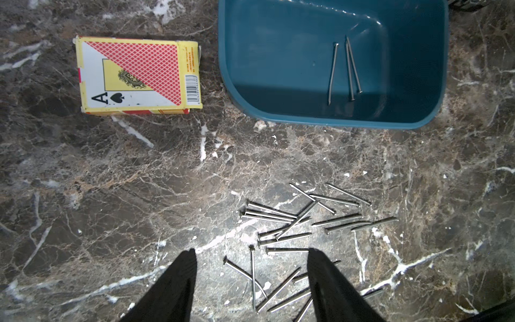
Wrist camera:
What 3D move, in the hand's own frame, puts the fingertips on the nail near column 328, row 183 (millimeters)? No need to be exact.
100mm to the right, 52mm down, 138mm forward
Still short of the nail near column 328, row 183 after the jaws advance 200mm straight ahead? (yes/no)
no
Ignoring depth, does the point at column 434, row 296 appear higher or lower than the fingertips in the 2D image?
lower
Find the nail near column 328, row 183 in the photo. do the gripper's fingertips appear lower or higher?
lower
